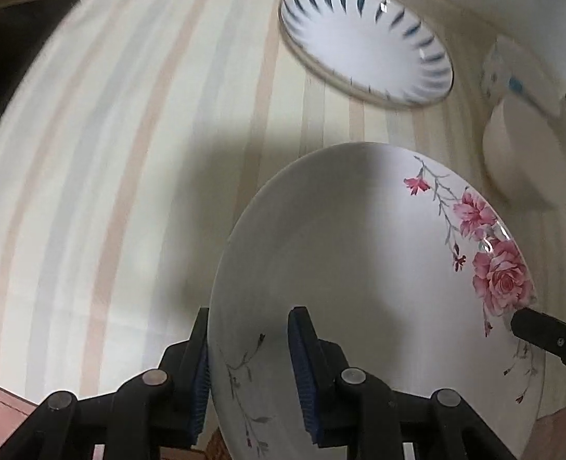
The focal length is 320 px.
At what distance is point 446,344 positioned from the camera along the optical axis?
16.8cm

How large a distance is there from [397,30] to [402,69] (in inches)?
2.90

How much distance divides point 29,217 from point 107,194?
75 mm

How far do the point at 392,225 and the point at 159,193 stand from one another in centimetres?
16.5

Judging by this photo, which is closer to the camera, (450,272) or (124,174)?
(450,272)

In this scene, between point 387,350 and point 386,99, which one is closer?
point 387,350

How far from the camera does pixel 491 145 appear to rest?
0.265 m

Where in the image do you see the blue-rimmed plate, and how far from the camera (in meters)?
(366, 43), 0.312 meters

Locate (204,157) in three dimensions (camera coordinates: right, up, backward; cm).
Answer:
(-6.1, 5.7, -24.0)

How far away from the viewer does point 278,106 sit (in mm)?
266

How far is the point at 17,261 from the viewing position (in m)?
0.188

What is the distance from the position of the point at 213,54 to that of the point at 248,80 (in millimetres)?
49

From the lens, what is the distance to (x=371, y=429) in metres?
0.056

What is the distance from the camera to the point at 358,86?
0.282m

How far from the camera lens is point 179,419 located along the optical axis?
63 millimetres

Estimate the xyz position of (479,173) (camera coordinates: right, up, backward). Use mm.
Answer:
(217, 61, -299)

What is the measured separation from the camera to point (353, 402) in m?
0.068
